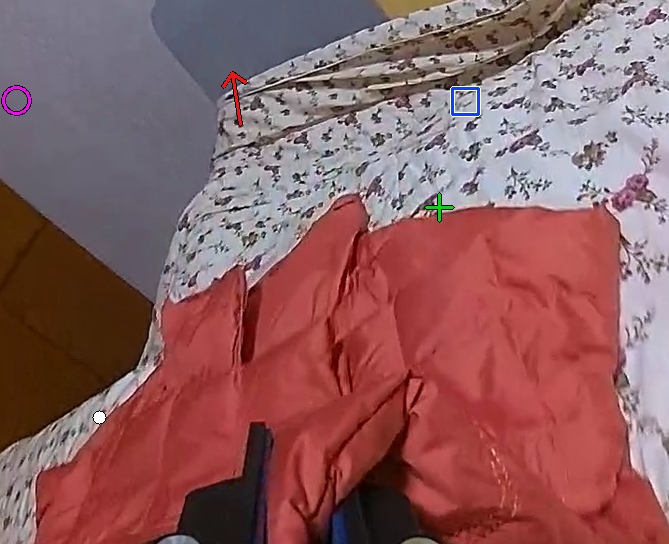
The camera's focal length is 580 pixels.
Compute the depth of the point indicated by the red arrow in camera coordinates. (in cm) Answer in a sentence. Its depth is about 106.6 cm.
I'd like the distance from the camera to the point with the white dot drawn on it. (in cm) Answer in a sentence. The point with the white dot drawn on it sits about 63.6 cm away.
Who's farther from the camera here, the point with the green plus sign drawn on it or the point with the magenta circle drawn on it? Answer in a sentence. The point with the magenta circle drawn on it, I'd say.
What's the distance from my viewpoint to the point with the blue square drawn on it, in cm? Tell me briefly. Close to 66.4 cm.
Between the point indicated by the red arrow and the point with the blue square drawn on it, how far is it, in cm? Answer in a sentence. I get 56.7 cm.
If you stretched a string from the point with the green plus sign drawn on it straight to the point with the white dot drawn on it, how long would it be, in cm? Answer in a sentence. I'd say 46.7 cm.
